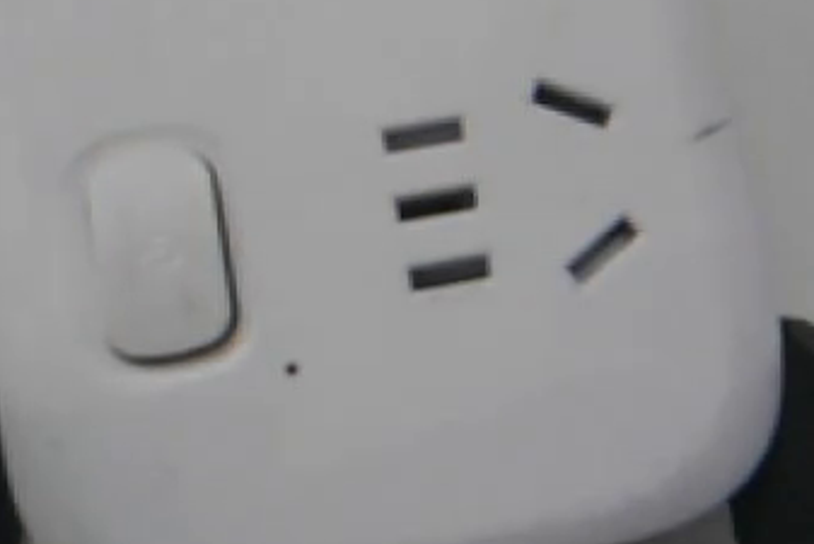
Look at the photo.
Q: in the gripper frame, how should the end effector translate to align with the power strip? Answer in cm. Number only. Positive means right and down. -0.1, -3.8
Should the end effector go left or right so it's aligned with the end switch? left
In the hand cam, gripper up or down to aim squarely at the end switch? up
